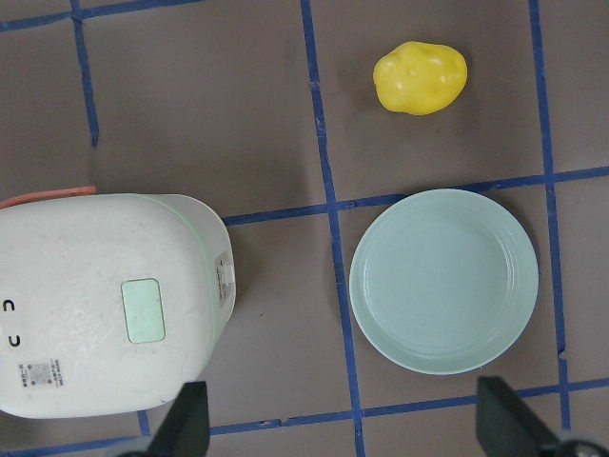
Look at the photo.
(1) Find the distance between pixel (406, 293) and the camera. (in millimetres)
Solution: Roughly 487 millimetres from the viewpoint.
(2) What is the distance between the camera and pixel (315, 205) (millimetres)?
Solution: 487 millimetres or so.
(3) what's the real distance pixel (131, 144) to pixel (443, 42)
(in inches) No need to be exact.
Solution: Around 14 inches, point to point.
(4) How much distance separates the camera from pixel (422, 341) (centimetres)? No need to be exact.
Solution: About 49 centimetres from the camera.
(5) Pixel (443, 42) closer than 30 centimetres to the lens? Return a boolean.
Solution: False
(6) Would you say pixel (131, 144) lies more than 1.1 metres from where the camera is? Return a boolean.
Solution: False
